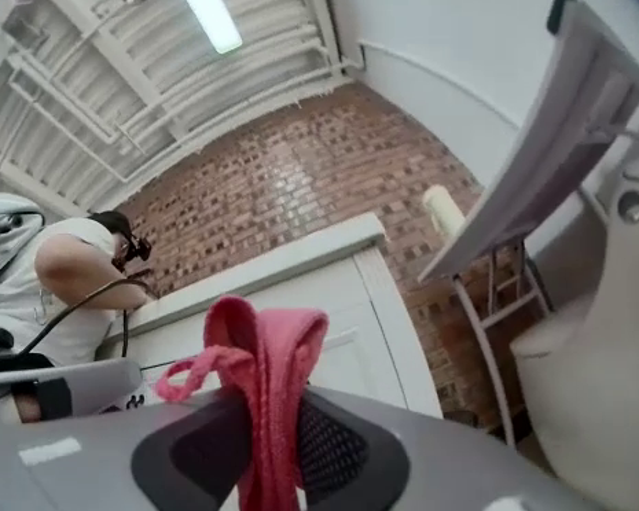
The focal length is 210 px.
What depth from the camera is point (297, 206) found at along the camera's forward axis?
110.4cm

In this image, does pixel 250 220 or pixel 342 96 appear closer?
pixel 250 220

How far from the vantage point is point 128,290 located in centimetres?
34.6

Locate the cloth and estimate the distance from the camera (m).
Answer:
(265, 388), 0.082 m

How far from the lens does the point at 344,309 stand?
14.15 inches

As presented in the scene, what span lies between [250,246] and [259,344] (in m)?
1.00

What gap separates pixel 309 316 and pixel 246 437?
0.07m

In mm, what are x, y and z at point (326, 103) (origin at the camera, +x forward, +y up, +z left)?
(1576, 1262, -100)

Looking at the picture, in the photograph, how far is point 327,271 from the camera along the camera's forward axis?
0.40 meters

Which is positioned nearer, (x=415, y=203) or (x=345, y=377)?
(x=345, y=377)

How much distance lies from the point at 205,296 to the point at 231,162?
4.427 ft

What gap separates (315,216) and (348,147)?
0.56 meters

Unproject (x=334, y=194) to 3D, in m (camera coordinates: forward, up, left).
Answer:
(1.107, 0.324, -0.084)

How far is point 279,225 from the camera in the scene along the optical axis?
1.06m

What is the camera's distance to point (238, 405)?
71 millimetres

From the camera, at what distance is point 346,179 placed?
114.4cm

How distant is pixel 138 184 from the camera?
64.36 inches

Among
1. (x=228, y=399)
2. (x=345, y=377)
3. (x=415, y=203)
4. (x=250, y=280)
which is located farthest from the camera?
(x=415, y=203)
